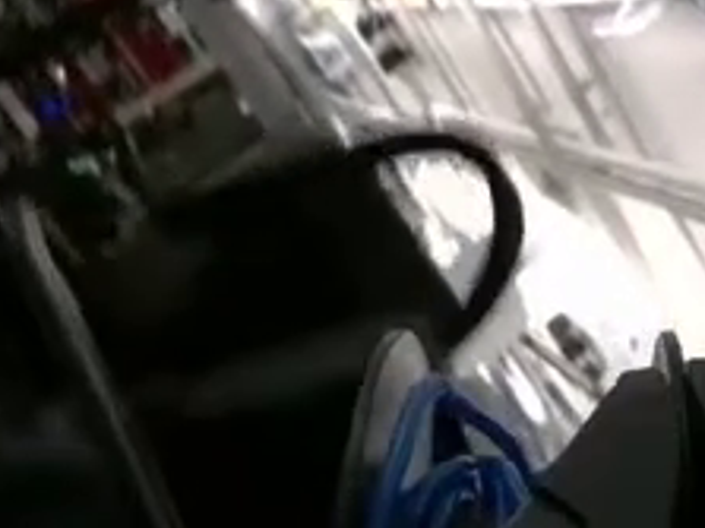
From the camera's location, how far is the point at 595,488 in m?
0.07

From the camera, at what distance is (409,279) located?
0.23 metres

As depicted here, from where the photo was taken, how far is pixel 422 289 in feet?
0.74

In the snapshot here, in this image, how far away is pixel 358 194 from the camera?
8.98 inches

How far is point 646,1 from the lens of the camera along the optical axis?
357.3 cm

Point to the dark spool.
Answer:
[415, 504]

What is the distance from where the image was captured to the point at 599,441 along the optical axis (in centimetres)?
8.2

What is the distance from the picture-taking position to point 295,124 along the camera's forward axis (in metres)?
5.66

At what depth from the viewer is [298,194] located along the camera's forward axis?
9.01 inches
